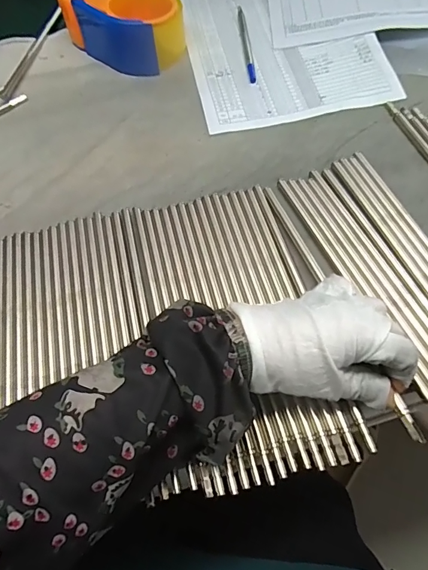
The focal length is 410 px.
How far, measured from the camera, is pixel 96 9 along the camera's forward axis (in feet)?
1.492

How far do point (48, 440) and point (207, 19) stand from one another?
53.4 cm

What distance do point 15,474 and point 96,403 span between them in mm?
45

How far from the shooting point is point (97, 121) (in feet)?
1.459

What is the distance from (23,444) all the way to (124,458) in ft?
0.157

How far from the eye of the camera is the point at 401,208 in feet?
1.141

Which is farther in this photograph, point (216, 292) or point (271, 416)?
point (216, 292)

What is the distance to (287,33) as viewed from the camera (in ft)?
1.606

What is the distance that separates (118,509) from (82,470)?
0.051 meters

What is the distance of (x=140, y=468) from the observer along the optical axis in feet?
0.767

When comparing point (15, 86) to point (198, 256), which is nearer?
point (198, 256)

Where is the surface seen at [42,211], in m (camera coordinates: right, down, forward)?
(-0.158, -0.068, 0.384)

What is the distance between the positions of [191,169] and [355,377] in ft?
0.822

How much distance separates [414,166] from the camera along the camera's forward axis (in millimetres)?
375

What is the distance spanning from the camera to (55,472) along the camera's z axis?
0.634 ft

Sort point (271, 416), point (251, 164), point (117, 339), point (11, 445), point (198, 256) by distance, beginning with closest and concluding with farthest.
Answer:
point (11, 445)
point (271, 416)
point (117, 339)
point (198, 256)
point (251, 164)

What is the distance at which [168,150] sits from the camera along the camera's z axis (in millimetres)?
413

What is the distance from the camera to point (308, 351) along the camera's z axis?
235 millimetres

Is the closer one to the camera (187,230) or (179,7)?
(187,230)

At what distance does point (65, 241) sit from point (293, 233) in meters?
0.198

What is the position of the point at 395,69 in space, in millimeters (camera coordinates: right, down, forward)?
(198, -235, 442)

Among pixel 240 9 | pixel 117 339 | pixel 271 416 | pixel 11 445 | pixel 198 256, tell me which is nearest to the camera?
pixel 11 445

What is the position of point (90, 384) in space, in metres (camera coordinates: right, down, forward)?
(-0.065, 0.053, 0.218)
